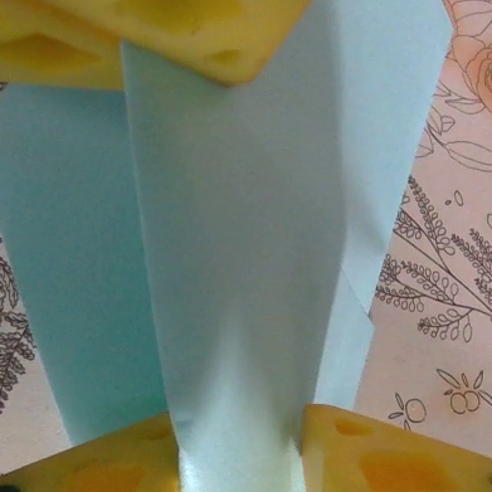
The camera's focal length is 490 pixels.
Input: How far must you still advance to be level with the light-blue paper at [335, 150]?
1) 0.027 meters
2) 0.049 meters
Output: 2
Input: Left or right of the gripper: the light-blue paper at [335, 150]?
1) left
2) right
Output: 2
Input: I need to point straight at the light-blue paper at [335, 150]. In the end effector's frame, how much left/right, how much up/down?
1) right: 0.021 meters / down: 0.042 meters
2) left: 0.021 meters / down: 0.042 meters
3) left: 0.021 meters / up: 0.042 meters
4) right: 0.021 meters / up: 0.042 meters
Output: 4
